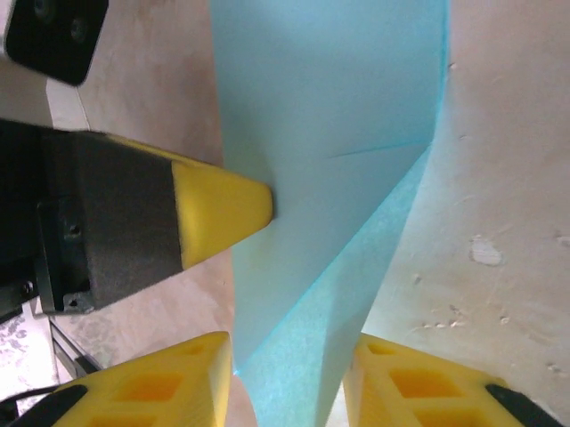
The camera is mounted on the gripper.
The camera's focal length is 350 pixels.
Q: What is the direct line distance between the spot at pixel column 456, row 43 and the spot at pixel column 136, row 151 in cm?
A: 9.2
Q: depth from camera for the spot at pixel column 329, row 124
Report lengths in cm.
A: 11.2
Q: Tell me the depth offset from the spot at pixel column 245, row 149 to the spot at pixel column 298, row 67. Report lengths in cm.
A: -2.7
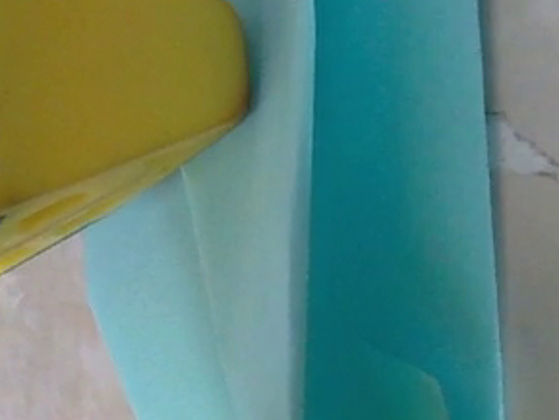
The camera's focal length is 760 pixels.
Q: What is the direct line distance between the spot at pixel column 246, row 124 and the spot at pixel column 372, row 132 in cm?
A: 2.2
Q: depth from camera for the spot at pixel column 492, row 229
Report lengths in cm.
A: 7.7
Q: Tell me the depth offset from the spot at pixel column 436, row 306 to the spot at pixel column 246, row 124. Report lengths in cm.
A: 2.2
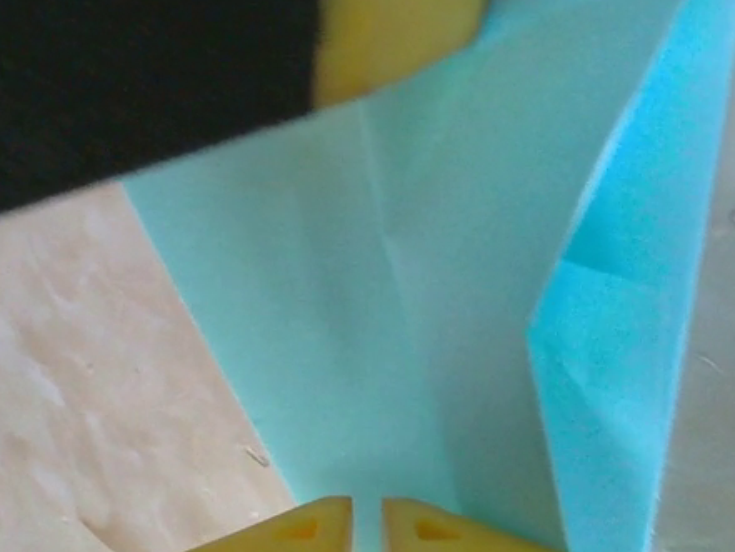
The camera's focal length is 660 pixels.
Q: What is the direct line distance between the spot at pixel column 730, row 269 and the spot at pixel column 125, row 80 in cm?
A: 6.9
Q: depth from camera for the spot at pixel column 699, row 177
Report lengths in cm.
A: 7.8
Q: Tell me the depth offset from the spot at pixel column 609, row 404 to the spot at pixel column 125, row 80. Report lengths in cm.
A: -3.2
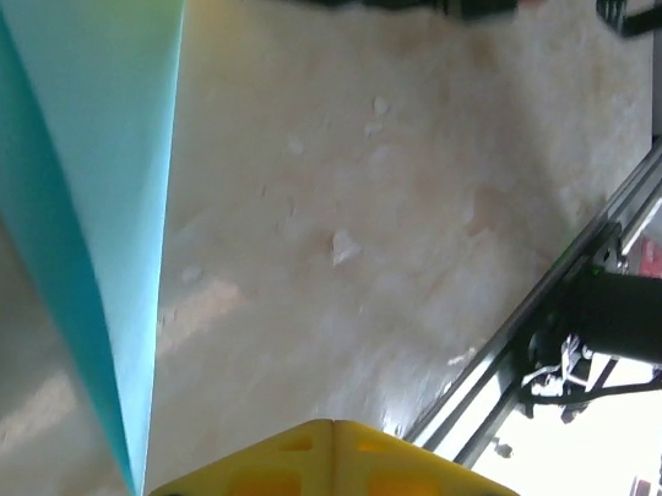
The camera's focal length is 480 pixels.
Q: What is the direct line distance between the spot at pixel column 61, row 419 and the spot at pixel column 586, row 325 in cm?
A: 33.1
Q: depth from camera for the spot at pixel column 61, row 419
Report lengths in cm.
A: 11.6
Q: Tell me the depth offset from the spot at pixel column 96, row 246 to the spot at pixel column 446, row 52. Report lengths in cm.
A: 10.1
